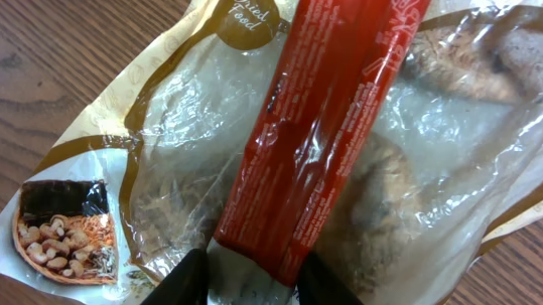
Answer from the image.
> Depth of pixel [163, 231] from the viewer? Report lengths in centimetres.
It's 10.0cm away.
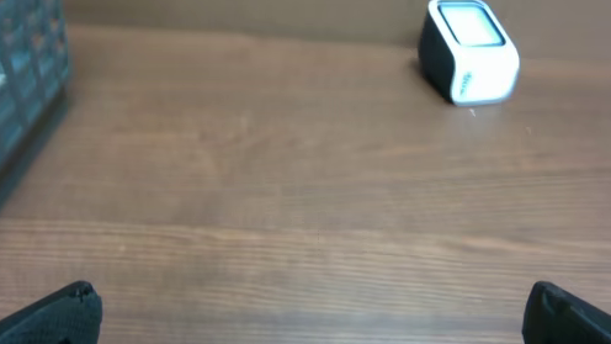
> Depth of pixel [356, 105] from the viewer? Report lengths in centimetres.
It's 47.1cm away.
